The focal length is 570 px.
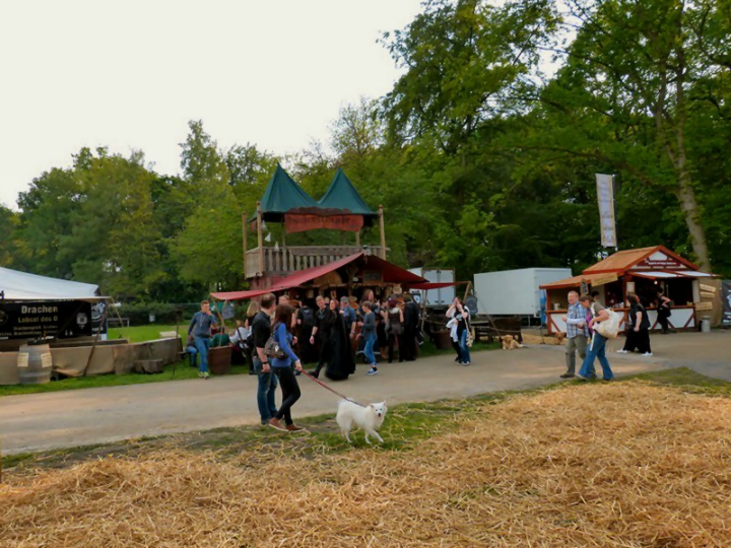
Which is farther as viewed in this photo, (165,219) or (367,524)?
(165,219)

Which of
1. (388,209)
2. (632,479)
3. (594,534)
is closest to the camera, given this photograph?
(594,534)

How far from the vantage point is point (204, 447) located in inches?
254

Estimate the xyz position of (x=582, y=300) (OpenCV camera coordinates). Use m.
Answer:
(4.03, 0.50, 10.61)

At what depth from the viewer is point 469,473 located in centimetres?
507

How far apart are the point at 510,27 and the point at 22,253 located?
51313 mm

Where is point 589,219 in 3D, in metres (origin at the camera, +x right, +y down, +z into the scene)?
(13.28, -3.22, 33.81)

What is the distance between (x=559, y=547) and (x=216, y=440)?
4.32 metres

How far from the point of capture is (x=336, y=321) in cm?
1151

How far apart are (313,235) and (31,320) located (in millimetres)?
11780

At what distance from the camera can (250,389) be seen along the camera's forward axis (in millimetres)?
10742

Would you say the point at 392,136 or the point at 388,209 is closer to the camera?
the point at 388,209

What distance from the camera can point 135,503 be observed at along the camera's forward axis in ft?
15.0

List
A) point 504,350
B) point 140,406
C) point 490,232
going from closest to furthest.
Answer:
point 140,406 < point 504,350 < point 490,232

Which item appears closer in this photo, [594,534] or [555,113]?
[594,534]

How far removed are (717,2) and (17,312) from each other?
2768 centimetres

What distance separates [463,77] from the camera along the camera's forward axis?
1012 inches

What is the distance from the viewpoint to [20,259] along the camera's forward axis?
59656 millimetres

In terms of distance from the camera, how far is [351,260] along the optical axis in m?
15.9

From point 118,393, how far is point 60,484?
21.2 feet

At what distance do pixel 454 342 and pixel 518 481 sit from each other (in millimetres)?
9053

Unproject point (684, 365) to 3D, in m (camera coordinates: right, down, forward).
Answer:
(6.61, 1.90, 11.80)

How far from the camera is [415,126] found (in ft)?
108
